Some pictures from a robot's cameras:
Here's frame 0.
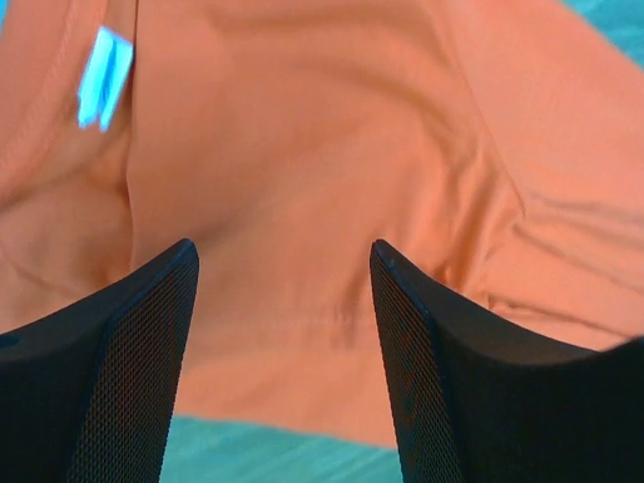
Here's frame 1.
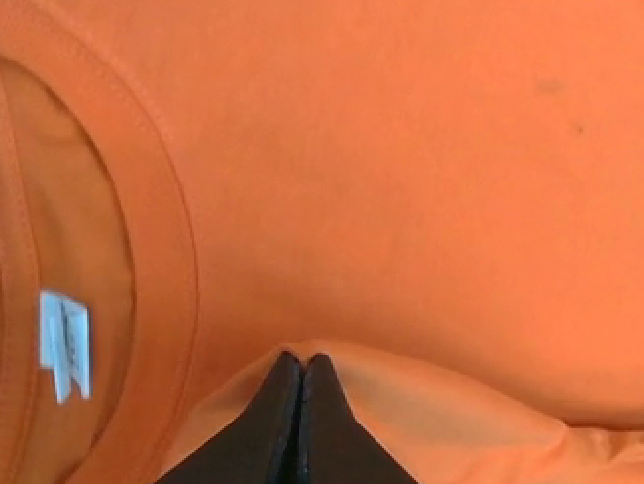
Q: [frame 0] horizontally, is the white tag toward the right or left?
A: left
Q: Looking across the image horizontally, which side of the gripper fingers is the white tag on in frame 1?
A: left
